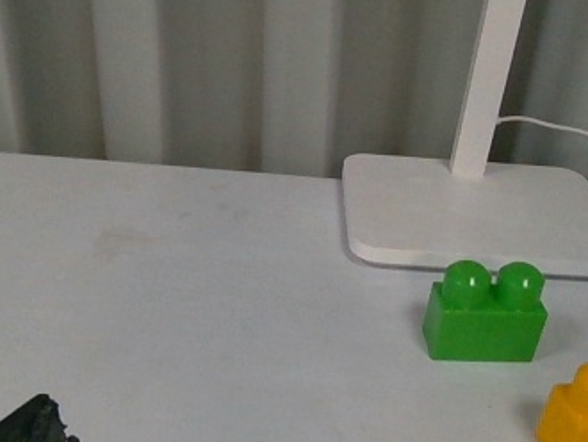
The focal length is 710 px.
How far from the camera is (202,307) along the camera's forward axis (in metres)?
0.461

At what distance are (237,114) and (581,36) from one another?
314 millimetres

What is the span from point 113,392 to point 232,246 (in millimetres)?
173

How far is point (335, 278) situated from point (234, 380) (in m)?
0.129

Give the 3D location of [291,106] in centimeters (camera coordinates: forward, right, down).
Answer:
(66.4, -0.3, -10.4)

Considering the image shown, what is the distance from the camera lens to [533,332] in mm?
416

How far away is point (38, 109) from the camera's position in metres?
0.691

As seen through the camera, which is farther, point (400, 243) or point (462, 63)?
point (462, 63)

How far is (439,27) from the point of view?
2.137 ft

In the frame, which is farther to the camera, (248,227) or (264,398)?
(248,227)

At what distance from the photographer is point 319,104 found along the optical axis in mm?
651

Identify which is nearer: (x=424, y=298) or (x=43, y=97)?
(x=424, y=298)

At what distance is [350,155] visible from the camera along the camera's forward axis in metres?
0.696

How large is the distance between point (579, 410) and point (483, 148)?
0.309m

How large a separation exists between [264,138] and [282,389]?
13.61 inches

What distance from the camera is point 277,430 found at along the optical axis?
1.204 feet

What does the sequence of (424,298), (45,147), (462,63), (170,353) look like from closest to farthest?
(170,353) < (424,298) < (462,63) < (45,147)

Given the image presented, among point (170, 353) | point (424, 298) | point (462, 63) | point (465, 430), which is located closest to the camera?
point (465, 430)

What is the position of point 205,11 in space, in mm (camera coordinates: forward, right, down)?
(656, -79, -186)

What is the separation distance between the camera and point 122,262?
1.651ft

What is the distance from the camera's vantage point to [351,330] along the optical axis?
44.8cm

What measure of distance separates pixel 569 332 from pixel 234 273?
22.8cm

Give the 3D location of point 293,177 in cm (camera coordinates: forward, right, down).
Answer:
(64.6, -0.1, -3.8)
